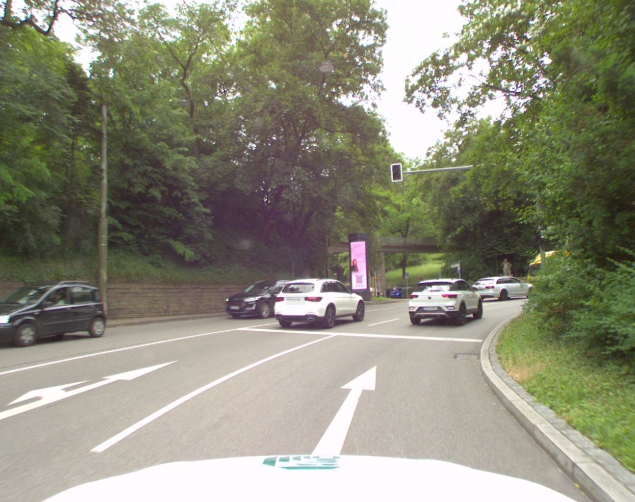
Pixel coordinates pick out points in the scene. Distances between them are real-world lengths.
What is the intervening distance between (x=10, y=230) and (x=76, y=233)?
279 centimetres

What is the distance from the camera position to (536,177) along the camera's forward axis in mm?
7926

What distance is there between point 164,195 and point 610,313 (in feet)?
76.0

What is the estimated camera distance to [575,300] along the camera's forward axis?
22.4 feet

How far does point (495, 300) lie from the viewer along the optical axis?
96.6ft

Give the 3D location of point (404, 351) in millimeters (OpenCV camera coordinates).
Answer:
(1866, 2197, 10465)

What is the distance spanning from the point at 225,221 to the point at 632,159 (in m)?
28.7

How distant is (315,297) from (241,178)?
11.4 meters

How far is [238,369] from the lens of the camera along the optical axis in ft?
26.7

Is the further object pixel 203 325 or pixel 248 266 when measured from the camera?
pixel 248 266

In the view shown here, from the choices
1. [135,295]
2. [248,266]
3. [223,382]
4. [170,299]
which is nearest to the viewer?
[223,382]

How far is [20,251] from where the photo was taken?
1798 centimetres

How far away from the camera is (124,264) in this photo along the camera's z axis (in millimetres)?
21179

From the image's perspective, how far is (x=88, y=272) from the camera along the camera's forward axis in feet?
64.6

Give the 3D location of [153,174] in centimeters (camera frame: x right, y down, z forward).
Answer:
(-789, -358, 2249)

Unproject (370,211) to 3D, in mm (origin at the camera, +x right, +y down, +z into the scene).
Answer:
(3897, -2927, 37142)

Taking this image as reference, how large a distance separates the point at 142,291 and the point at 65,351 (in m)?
12.2

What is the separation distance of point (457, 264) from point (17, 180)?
40.9m

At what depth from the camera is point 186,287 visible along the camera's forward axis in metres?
24.1

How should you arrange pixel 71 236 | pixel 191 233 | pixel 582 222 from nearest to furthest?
1. pixel 582 222
2. pixel 71 236
3. pixel 191 233

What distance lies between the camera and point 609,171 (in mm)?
5579

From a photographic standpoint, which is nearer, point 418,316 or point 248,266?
point 418,316

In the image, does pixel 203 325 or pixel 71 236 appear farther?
pixel 71 236
